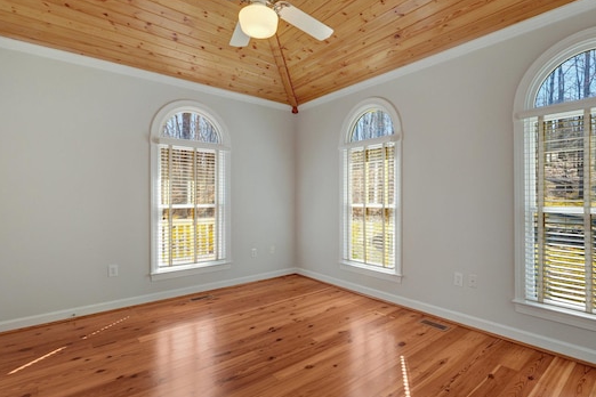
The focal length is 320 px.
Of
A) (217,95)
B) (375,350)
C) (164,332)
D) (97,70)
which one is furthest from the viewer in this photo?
(217,95)

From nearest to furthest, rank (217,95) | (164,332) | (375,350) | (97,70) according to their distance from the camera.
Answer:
(375,350) < (164,332) < (97,70) < (217,95)

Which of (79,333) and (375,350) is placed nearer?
(375,350)

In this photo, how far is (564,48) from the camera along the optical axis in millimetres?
2357

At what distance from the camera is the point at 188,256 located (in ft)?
13.9

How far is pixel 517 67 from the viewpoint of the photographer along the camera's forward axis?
2632 mm

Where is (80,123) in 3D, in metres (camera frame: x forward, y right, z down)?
(3.51, -2.24, -0.78)

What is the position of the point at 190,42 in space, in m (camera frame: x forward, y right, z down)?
(3.59, -1.16, -1.70)

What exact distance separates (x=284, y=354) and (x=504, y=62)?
315 centimetres

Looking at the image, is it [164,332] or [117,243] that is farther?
[117,243]

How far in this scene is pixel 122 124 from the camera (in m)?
3.74

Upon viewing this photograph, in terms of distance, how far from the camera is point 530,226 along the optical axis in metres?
2.58

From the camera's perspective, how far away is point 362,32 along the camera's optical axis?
10.6 feet

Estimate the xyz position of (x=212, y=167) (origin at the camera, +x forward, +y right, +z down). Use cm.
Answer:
(442, -113, -42)

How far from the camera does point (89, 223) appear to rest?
356cm

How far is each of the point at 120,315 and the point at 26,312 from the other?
0.78m

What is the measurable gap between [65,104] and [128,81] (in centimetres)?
67

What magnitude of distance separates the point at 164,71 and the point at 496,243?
13.3 feet

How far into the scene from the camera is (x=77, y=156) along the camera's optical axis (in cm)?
349

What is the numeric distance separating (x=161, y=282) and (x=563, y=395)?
12.9ft

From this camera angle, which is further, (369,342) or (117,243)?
(117,243)

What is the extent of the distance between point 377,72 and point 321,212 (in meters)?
2.04

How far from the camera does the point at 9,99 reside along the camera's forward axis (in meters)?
3.21
